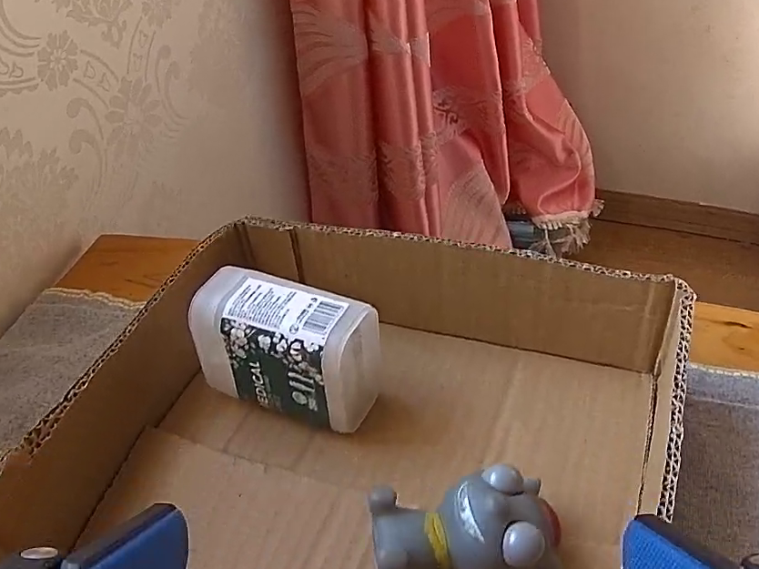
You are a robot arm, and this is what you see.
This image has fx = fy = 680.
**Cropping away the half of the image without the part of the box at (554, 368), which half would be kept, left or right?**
right

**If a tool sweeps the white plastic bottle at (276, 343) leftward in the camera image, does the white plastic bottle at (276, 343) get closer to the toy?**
no

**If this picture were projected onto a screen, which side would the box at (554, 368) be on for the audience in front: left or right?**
right

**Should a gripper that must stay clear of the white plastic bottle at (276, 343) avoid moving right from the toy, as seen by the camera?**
no

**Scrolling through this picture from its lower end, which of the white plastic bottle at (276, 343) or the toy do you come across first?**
the toy

